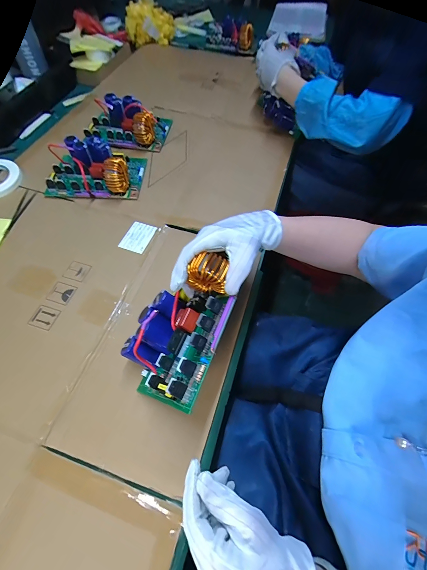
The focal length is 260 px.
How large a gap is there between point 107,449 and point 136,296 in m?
0.220

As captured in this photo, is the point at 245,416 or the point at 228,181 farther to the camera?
the point at 228,181

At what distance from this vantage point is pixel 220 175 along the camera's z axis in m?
0.660

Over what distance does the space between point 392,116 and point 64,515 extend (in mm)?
805

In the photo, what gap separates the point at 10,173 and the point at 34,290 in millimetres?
323

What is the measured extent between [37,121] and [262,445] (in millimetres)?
908

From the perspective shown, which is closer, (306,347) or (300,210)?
(306,347)

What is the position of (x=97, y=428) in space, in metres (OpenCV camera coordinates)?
(-0.154, 0.191, 0.350)

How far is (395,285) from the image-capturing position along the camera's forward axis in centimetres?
33.2

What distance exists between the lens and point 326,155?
2.340ft

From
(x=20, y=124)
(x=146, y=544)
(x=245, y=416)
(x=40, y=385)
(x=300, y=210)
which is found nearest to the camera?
(x=146, y=544)

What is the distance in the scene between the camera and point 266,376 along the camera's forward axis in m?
0.472

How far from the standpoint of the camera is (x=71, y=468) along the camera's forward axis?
1.073 ft

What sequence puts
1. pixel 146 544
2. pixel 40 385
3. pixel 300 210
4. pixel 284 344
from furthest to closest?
pixel 300 210
pixel 284 344
pixel 40 385
pixel 146 544

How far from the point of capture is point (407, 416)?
24.5 cm

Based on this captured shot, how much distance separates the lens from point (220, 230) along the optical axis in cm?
32.6

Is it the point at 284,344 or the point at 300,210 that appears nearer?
the point at 284,344

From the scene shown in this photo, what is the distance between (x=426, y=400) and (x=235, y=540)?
214 mm

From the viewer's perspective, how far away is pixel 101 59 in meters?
0.804

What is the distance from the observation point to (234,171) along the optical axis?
0.670 meters

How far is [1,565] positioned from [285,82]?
0.880 metres

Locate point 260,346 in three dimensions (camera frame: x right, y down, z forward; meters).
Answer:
(0.086, 0.112, 0.471)

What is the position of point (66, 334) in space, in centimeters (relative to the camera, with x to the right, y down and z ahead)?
(-22.9, 7.7, 41.0)
